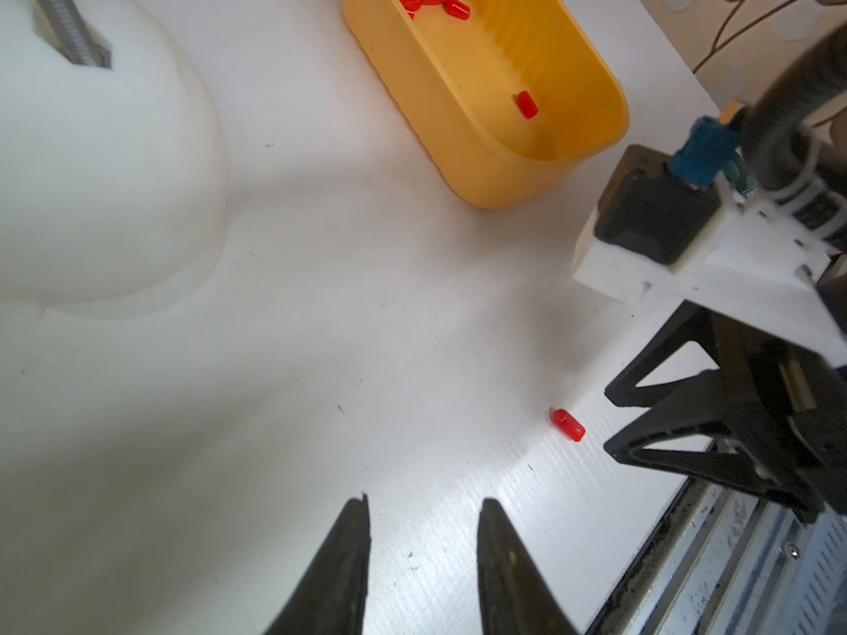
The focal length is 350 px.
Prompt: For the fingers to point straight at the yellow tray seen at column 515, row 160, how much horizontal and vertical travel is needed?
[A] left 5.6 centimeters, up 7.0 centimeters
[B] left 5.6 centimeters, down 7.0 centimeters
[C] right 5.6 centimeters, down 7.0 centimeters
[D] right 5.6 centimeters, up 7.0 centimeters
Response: [D]

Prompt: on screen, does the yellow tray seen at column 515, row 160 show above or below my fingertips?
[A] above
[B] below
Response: [A]

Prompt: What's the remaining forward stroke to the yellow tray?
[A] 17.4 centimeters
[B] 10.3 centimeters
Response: [A]

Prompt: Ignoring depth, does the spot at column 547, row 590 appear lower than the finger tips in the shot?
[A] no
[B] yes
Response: [B]

